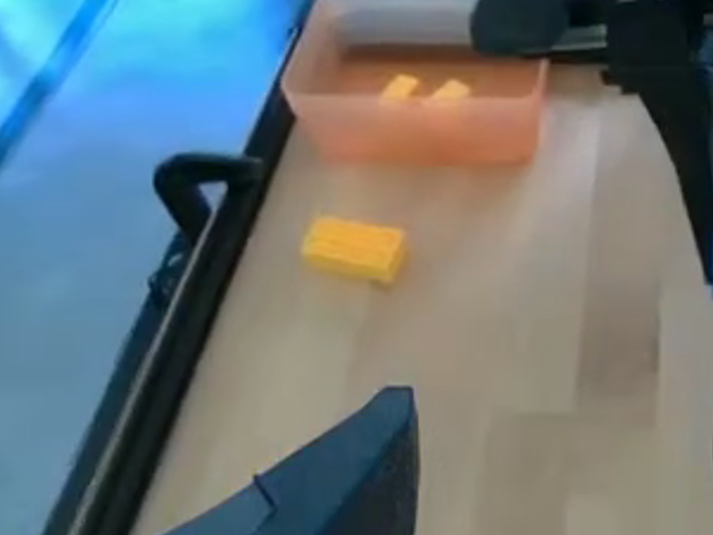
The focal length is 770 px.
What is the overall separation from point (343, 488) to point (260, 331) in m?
0.459

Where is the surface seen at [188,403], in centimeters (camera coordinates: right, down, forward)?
(-10.2, 8.5, 50.6)

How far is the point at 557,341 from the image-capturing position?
46.6 centimetres

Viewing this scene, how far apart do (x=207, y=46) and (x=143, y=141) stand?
1.212 feet

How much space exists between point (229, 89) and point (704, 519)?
6.202 ft

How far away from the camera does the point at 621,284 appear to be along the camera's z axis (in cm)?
48.0

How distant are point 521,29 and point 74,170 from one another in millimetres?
1951

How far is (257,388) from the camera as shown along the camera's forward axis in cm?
50.0

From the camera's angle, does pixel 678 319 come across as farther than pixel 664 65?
Yes

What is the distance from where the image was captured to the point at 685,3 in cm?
22.0

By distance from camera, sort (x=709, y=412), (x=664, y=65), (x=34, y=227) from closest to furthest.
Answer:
(x=664, y=65)
(x=709, y=412)
(x=34, y=227)

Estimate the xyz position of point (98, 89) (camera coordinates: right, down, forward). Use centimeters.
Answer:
(-67.2, -47.5, 223.3)

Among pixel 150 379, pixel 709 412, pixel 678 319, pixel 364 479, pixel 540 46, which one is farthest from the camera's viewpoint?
pixel 150 379

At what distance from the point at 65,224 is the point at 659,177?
1649 millimetres

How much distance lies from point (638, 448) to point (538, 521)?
0.071 m

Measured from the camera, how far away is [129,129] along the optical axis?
6.867ft

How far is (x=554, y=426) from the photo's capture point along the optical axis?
432 millimetres

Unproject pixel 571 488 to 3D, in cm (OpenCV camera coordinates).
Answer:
(11.8, 12.2, 40.7)

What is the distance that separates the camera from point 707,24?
0.227 m

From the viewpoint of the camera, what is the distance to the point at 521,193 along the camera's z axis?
21.64 inches

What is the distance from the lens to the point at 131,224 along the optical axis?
73.83 inches

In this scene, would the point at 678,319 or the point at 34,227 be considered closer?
the point at 678,319

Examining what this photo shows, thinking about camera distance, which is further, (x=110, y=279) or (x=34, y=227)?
(x=34, y=227)
